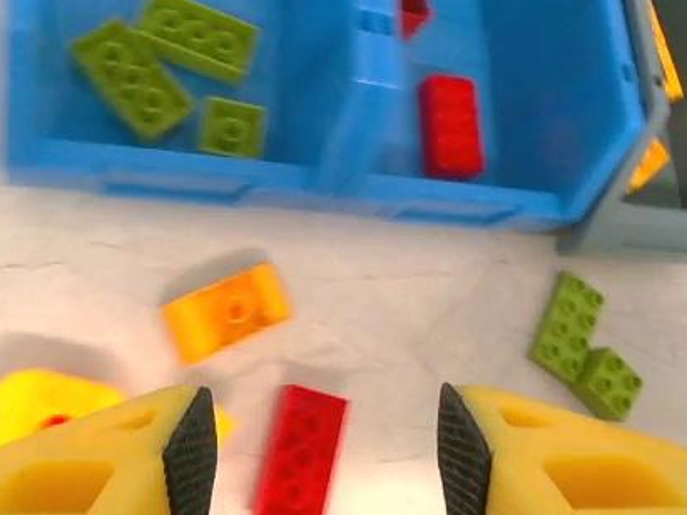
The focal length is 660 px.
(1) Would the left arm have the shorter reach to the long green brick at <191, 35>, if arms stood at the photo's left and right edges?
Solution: Yes.
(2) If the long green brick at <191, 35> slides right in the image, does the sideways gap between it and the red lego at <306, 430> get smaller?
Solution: Yes.
